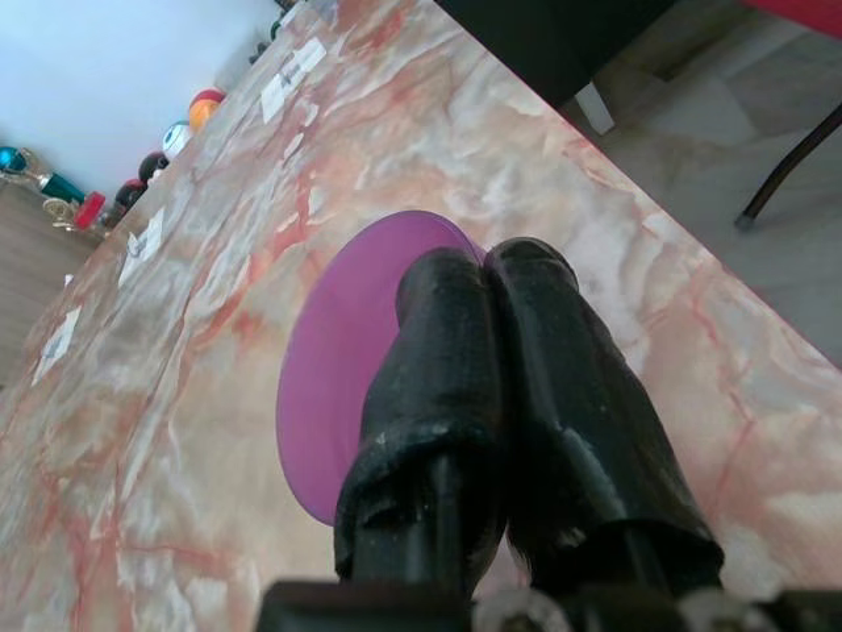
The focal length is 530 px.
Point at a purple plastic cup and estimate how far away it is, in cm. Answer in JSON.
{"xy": [401, 236], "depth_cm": 15.3}
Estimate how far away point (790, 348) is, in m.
0.147
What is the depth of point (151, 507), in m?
0.341
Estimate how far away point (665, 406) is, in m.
0.161
